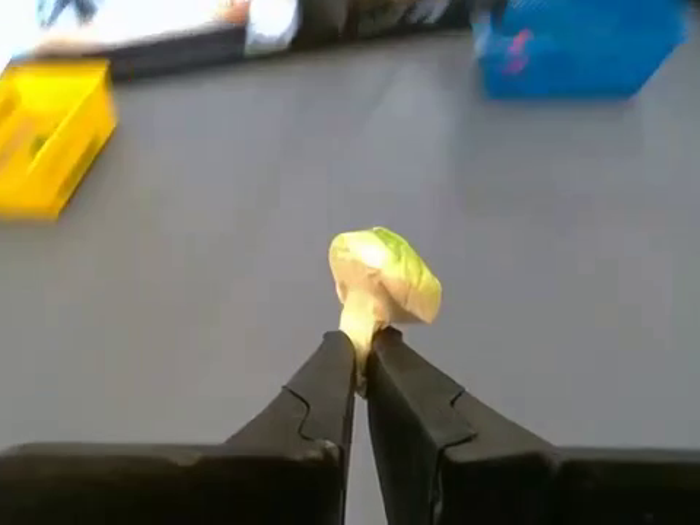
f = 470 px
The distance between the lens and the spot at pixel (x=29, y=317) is 336mm.
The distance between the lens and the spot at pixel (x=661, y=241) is 330mm.
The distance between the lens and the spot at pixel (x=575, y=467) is 35mm.
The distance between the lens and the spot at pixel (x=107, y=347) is 315mm.
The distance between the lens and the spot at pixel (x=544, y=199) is 360mm.
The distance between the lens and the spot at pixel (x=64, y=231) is 385mm.
